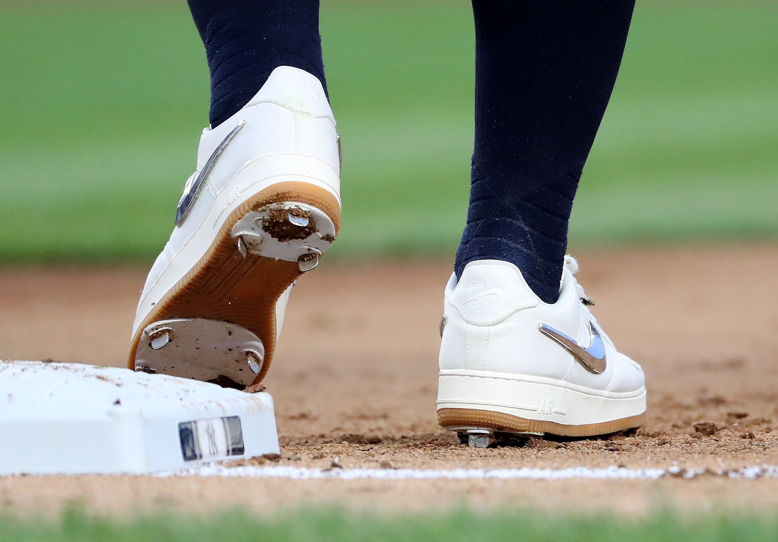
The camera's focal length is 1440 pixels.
The z-distance from the camera to the shoe midsole at (224, 209) is 36.7 inches.
Seen from the camera, the nike air force 1 cleat at (244, 236) lies at a depth of 36.3 inches.
The white leather upper at (252, 169) lies at roughly 36.3 inches from the camera.
Measured from the camera, the gum rubber sole at (239, 275) is 37.6 inches away.
The distance from the camera to the shoe heel counter at (480, 312) comes out to 37.6 inches.
The silver nike swoosh logo at (201, 178) is at a depth of 38.3 inches.
